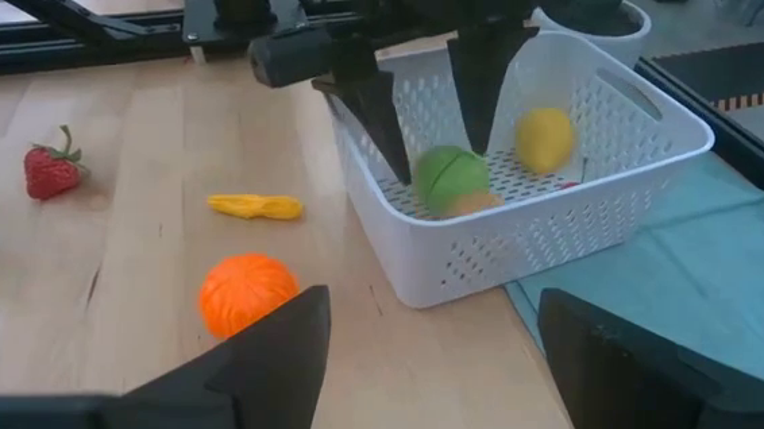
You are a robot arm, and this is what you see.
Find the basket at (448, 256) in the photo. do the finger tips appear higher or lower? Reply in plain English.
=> The finger tips are lower in the photo.
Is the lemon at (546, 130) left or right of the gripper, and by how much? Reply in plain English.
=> The left/right displacement of the lemon at (546, 130) relative to the tool tip is 10.0 centimeters to the right.
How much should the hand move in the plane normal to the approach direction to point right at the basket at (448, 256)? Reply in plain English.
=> The sideways and vertical offset from the gripper's axis to the basket at (448, 256) is 1.6 centimeters to the right and 3.1 centimeters down.
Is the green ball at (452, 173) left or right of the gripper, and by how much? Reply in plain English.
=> The left/right displacement of the green ball at (452, 173) relative to the tool tip is 2.6 centimeters to the right.
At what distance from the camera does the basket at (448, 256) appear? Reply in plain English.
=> From where the picture was taken, the basket at (448, 256) is about 22.2 centimeters away.
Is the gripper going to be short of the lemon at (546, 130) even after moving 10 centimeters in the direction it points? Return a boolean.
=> true
